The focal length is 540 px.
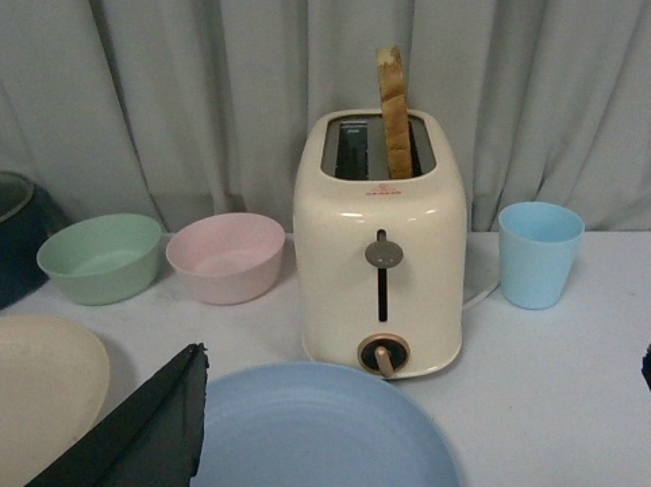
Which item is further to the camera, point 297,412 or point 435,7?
point 435,7

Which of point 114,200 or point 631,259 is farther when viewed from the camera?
point 114,200

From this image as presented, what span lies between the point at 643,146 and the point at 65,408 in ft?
1.895

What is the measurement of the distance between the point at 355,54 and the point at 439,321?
0.261m

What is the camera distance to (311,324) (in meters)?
0.415

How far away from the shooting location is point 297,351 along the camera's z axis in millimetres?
471

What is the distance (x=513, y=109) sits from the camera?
51.8 centimetres

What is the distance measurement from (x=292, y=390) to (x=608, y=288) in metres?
0.331

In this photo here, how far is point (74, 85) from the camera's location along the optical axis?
1.718 feet

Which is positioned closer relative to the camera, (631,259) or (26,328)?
(26,328)

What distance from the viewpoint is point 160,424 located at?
85 millimetres

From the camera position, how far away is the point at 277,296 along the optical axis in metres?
0.537

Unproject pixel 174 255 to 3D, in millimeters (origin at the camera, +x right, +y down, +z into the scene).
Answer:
(-149, 12, 546)

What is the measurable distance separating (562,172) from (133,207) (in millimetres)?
470

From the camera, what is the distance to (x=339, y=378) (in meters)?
0.408

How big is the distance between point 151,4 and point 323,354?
0.344 meters

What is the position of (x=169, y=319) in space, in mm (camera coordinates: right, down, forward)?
(-146, 71, 519)

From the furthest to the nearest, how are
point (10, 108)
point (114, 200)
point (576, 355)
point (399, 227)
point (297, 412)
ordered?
point (114, 200), point (10, 108), point (576, 355), point (297, 412), point (399, 227)

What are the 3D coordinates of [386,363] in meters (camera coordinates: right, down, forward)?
(0.045, 0.088, 0.394)

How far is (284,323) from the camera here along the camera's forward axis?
502mm

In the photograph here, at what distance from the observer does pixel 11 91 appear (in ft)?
1.726

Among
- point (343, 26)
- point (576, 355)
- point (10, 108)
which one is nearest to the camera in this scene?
point (576, 355)

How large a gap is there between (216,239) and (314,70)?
0.211 meters
